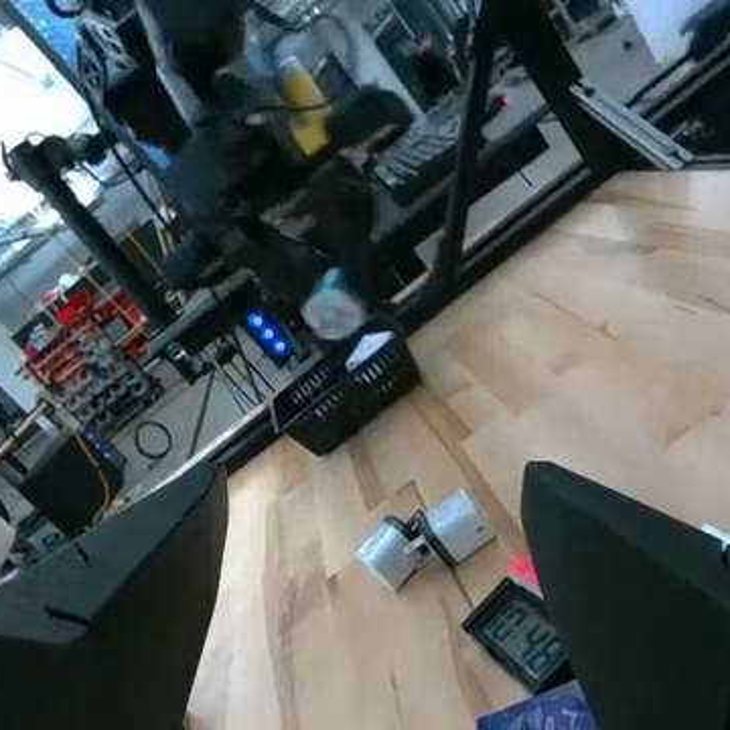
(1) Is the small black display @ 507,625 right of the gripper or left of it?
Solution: right
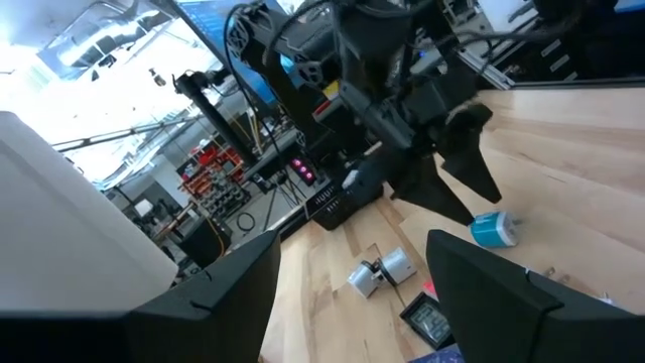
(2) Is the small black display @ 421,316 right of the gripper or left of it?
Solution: right
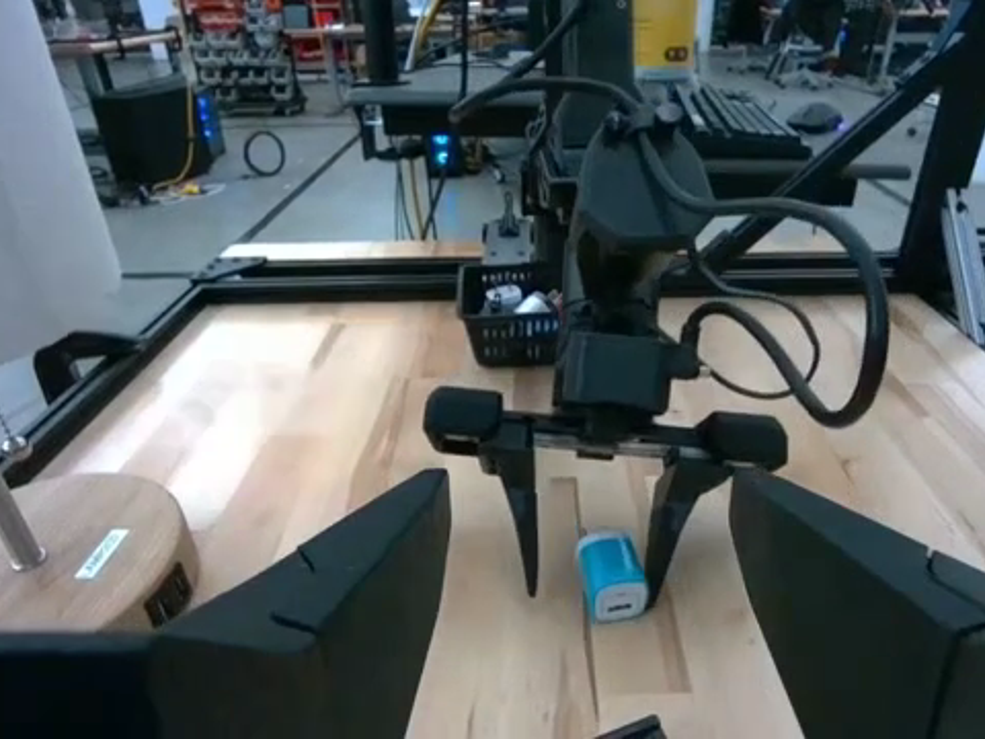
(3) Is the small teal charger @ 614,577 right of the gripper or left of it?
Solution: right
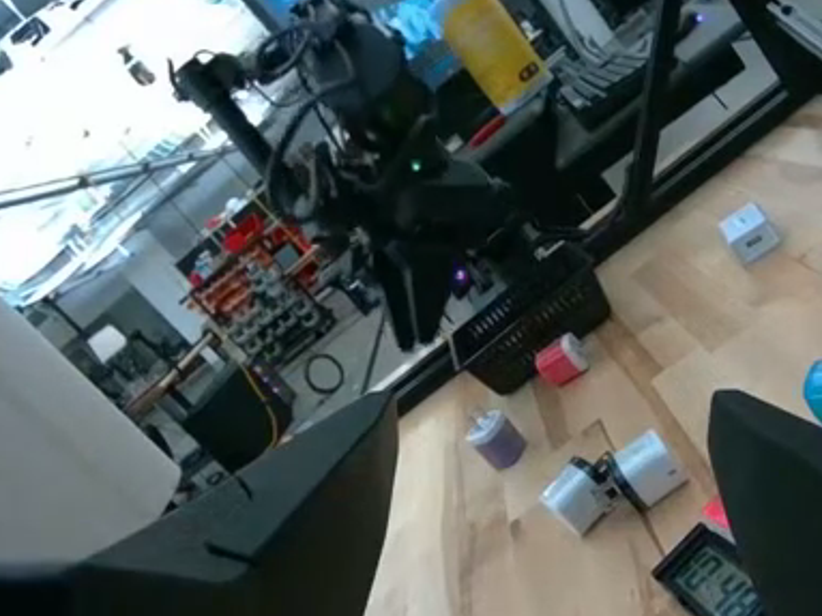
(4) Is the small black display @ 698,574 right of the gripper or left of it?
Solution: right
